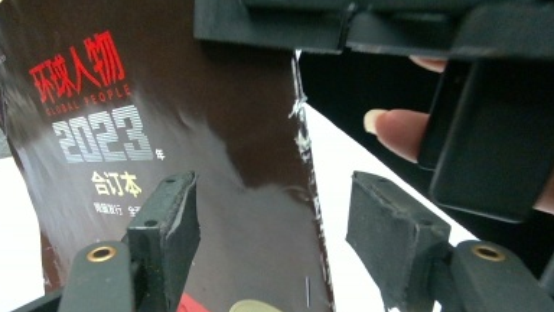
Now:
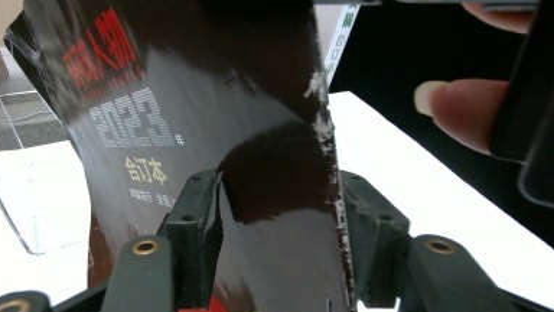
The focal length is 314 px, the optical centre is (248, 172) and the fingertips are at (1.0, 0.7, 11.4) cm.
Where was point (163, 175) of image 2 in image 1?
[137, 188]
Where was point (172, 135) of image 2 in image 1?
[152, 149]
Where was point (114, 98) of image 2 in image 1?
[88, 114]
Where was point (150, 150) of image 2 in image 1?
[124, 165]
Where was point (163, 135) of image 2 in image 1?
[143, 149]
